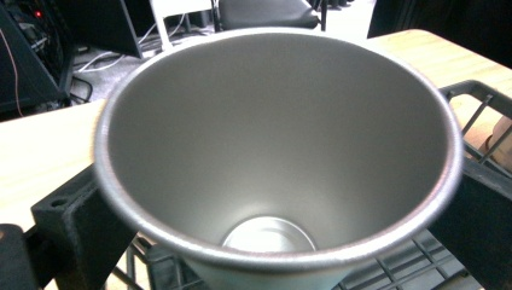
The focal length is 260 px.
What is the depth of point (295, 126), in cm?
10.1
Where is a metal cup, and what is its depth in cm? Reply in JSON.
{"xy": [278, 150], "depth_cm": 10.8}
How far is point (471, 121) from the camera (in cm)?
17.5
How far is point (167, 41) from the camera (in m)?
1.630
